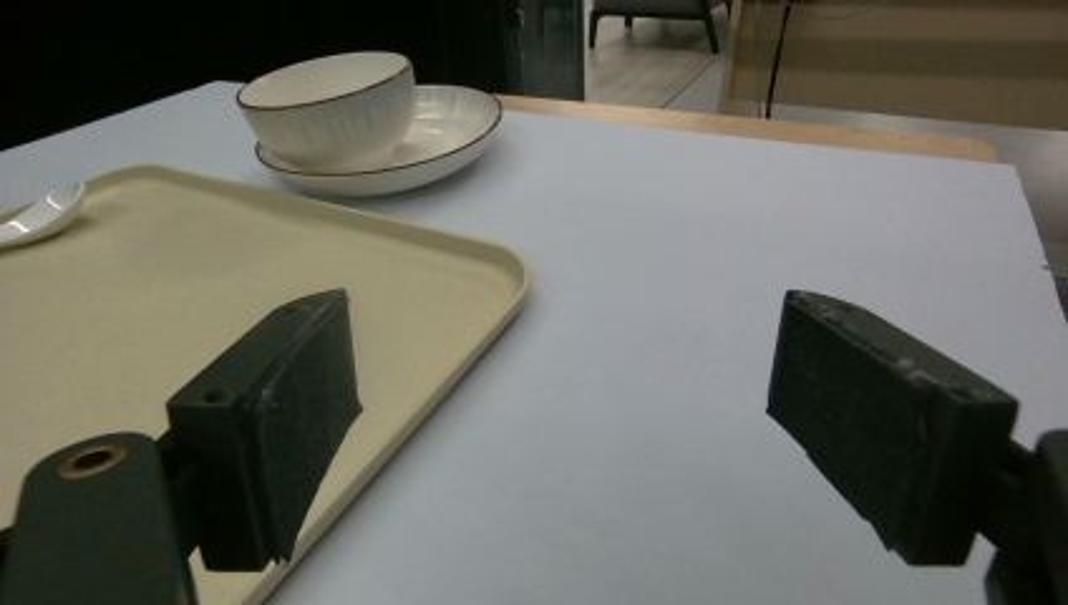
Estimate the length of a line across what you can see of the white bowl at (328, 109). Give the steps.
True span ≈ 10.3 cm
Opposite edges: (243, 112), (411, 112)
Span in pixels = 411 − 243 = 168 px
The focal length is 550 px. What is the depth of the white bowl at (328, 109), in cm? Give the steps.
Depth = focal length × true span / span in pixels = 550 × 10.3 / 168 = 33.7 cm
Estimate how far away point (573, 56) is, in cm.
189.8
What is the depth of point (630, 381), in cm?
22.0
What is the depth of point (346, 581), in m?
0.17
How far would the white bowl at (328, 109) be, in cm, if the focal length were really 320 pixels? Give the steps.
Depth = focal length × true span / span in pixels = 320 × 10.3 / 168 = 19.6 cm
